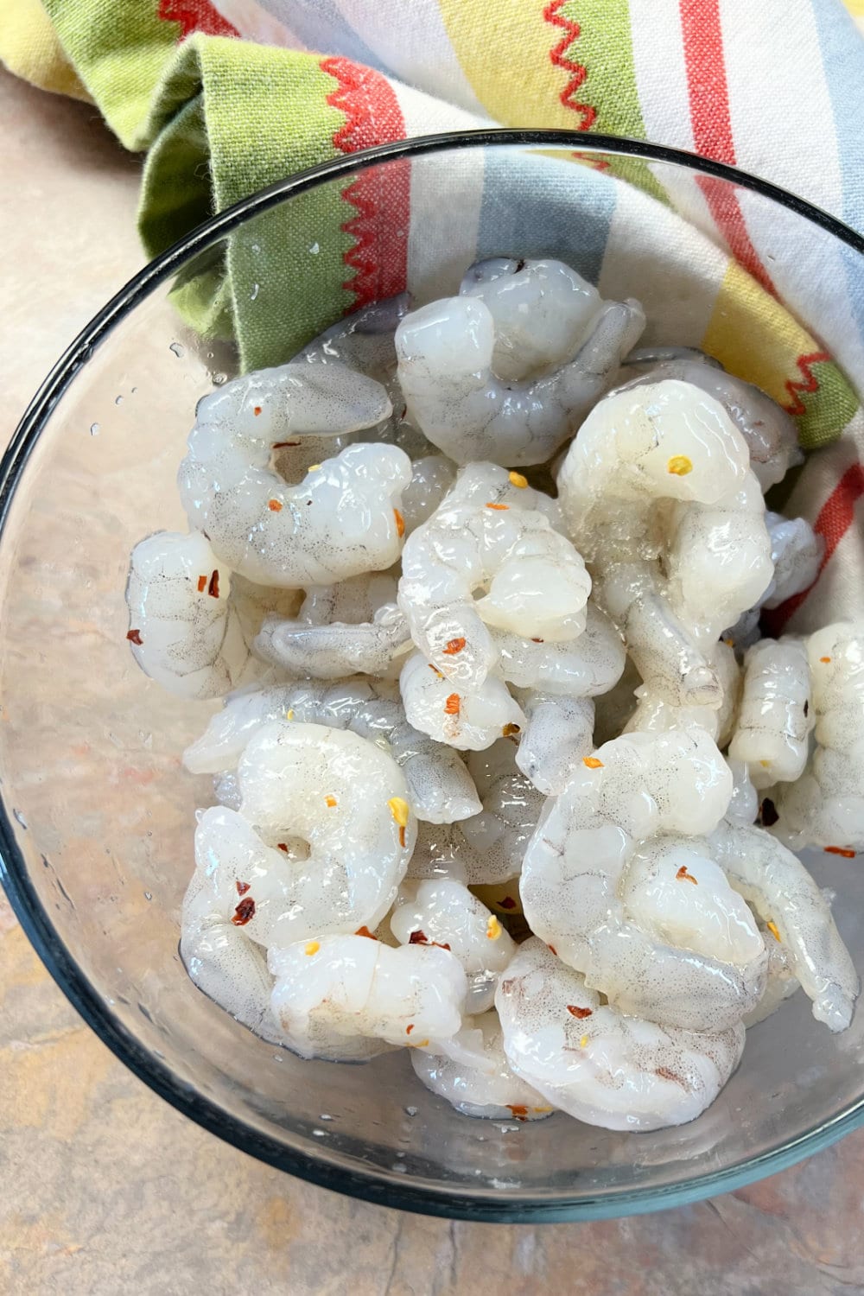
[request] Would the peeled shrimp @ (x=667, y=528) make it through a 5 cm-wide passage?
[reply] yep
